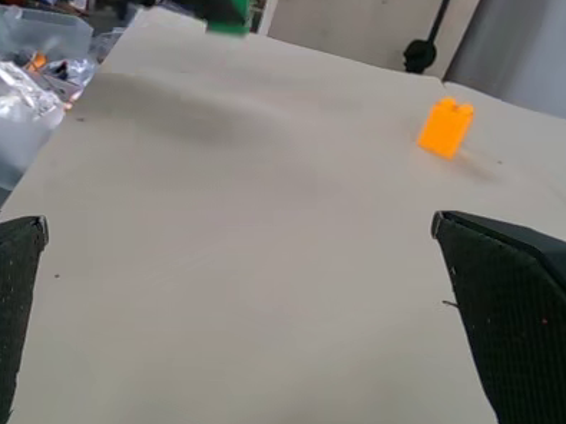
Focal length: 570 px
Prompt: Edge to edge, how wide is the orange-yellow cube (m)?
Response: I'd say 0.032 meters.

Prompt: So how long's the orange-yellow cube (m)?
Response: Roughly 0.046 meters.

Prompt: How far away does the orange-yellow cube sit from the point where this was shot (m)?
Response: Roughly 0.481 meters.

